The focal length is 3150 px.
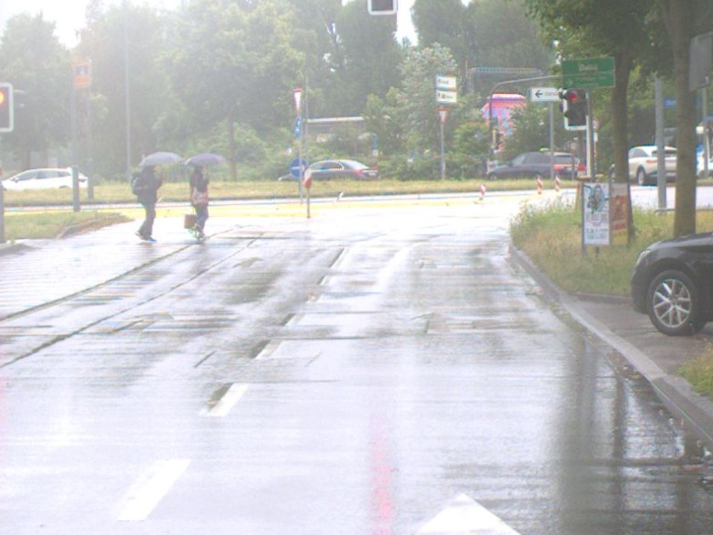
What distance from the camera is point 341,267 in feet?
257

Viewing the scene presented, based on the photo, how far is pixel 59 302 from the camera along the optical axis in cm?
3934

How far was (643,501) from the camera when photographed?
144 feet

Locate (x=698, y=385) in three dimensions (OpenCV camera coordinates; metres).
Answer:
(2.42, 0.83, 22.20)

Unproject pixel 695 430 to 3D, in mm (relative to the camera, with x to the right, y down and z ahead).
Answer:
(2136, 1020, 19826)

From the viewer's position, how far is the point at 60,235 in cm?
6509

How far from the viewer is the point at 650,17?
45.3 m

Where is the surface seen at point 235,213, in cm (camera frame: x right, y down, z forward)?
(-303, -133, 7900)

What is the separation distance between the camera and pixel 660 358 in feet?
86.5

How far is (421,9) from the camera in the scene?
65506mm

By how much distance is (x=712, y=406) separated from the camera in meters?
20.3

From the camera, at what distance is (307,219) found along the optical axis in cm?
7906
